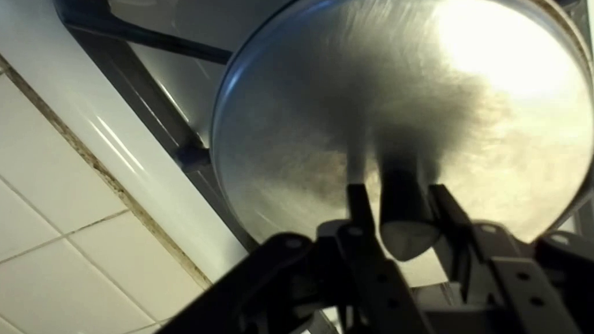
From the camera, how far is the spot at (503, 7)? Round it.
5in
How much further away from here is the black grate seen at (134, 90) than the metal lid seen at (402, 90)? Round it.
5in
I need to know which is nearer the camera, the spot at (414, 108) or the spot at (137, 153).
the spot at (414, 108)
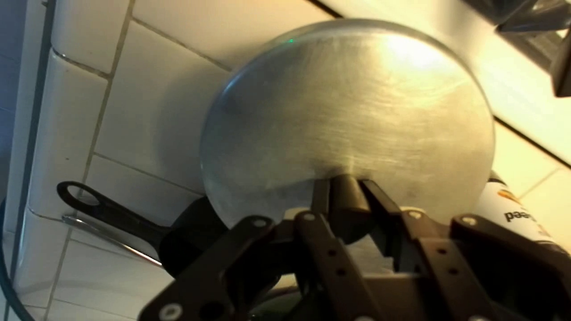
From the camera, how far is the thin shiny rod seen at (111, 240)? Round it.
12in
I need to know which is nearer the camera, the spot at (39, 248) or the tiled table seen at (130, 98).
the tiled table seen at (130, 98)
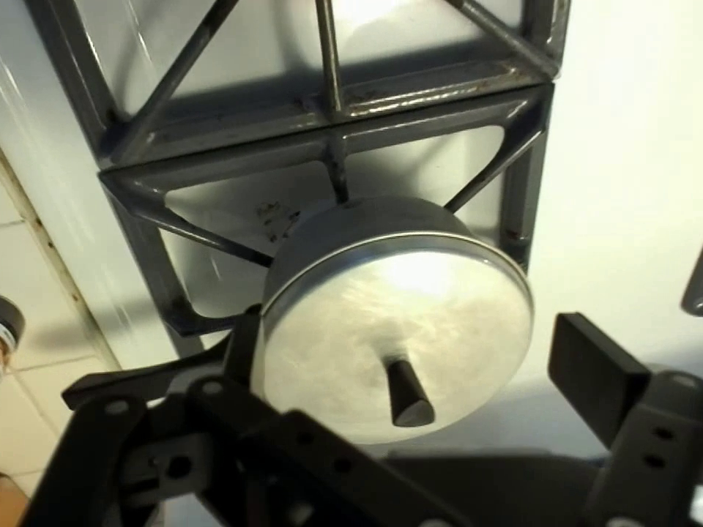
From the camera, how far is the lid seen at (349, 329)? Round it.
11in
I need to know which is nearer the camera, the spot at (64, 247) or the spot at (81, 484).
the spot at (81, 484)
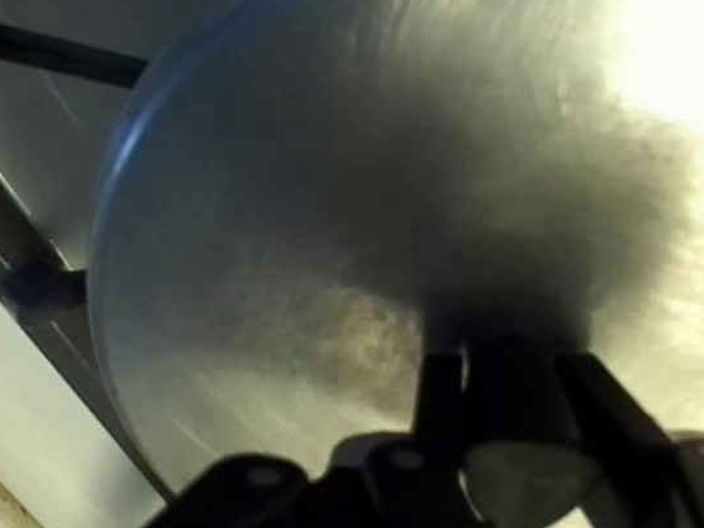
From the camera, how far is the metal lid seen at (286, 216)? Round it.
6in
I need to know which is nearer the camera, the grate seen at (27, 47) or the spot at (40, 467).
the grate seen at (27, 47)
